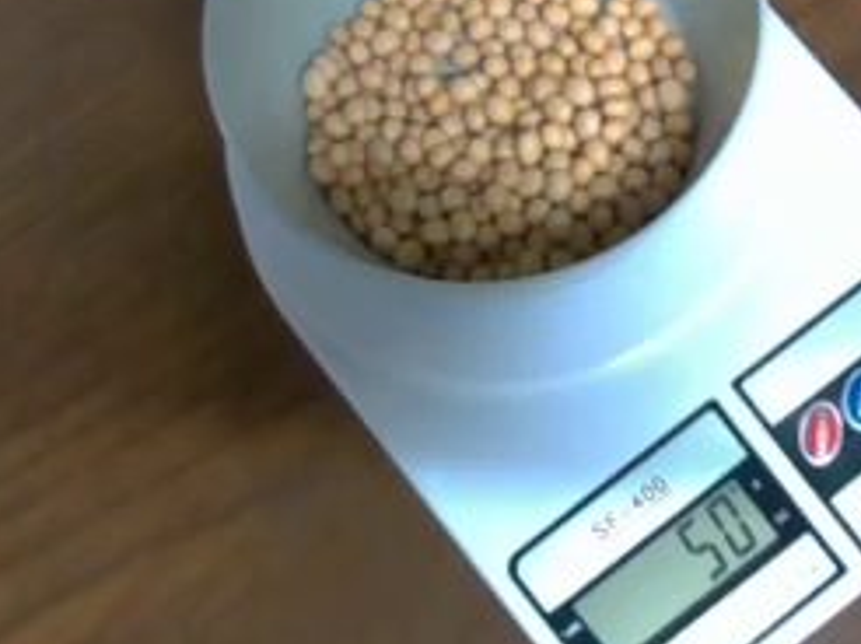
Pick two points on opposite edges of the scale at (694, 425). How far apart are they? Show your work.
True span: about 15.0 cm
Opposite edges: (347, 395), (806, 50)
Span in pixels = sqrt((806 - 347)^2 + (395 - 50)^2) = 574 px
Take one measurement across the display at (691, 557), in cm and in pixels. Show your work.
True span: about 5.2 cm
Opposite edges: (593, 631), (759, 507)
Span in pixels = sqrt((759 - 593)^2 + (631 - 507)^2) = 207 px
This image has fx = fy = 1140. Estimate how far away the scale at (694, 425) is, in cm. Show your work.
Depth = focal length * true span / span in pixels = 1140 * 15.0 / 574 = 29.8 cm
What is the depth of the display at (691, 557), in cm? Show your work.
Depth = focal length * true span / span in pixels = 1140 * 5.2 / 207 = 28.6 cm
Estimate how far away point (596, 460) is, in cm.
28.5
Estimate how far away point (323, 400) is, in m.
0.313
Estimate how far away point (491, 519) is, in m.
0.284
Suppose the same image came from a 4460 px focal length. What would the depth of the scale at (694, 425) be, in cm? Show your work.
Depth = focal length * true span / span in pixels = 4460 * 15.0 / 574 = 116.6 cm
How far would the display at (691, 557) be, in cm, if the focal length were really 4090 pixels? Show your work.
Depth = focal length * true span / span in pixels = 4090 * 5.2 / 207 = 102.7 cm
